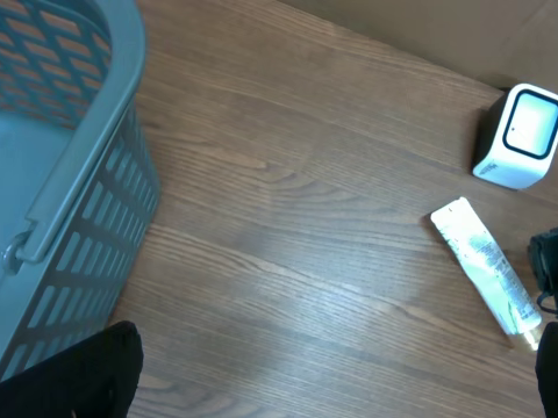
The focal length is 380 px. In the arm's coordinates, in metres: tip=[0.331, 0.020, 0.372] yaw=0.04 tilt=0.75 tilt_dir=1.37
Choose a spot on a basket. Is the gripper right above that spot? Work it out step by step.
Basket: at (64, 174)
Where the gripper would land: (263, 319)
Offset right in the picture ~ -0.118 m
Offset up in the picture ~ 0.076 m
Picture right, in the arm's axes = (cos(yaw), sin(yaw)) = (cos(0.04), sin(0.04)) = (0.999, 0.040)
Picture up, in the arm's axes = (-sin(yaw), cos(yaw)) = (-0.040, 0.999)
Move = offset right * picture right + offset up * picture up = -0.118 * (0.999, 0.040) + 0.076 * (-0.040, 0.999) = (-0.121, 0.071) m
New position = tip + move = (0.331, 0.020) + (-0.121, 0.071) = (0.210, 0.091) m
Length of the move = sqrt((-0.121)**2 + 0.071**2) = 0.140 m
Lined up (within 0.02 m)? 0.140 >= 0.02, so no
